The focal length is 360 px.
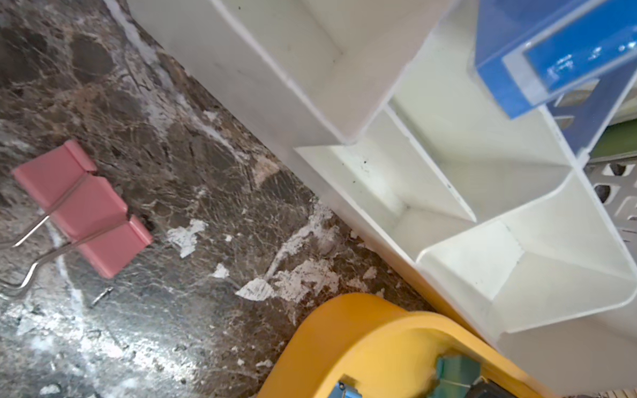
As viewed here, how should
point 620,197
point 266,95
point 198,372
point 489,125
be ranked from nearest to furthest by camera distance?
point 266,95 → point 489,125 → point 198,372 → point 620,197

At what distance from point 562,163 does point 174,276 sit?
0.584 feet

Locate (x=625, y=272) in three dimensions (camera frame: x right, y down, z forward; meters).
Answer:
(0.149, 0.034, 0.171)

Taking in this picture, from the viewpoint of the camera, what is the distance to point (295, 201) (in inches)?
7.67

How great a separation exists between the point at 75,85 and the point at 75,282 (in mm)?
80

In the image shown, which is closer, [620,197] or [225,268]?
[225,268]

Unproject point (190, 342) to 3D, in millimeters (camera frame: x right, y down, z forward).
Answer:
(-66, 70, 181)

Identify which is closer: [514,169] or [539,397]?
[514,169]

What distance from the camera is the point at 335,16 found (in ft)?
0.55

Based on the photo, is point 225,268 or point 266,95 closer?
point 266,95

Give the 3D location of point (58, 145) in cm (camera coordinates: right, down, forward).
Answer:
(-11.0, -2.1, 15.4)

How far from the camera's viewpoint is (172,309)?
0.18m

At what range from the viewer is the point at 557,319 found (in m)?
0.19

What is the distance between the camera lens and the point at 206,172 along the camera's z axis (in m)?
0.18

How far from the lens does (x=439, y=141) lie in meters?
0.20

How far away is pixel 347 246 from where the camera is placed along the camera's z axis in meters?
0.21

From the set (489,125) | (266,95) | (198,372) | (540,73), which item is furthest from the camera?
(198,372)

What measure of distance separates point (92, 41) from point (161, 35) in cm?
3.2

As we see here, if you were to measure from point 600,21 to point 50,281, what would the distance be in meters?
0.21

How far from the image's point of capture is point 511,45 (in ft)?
0.30

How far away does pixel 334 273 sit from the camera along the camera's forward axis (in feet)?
0.68

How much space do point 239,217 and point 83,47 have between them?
93 millimetres

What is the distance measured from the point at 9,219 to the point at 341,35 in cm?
16.4
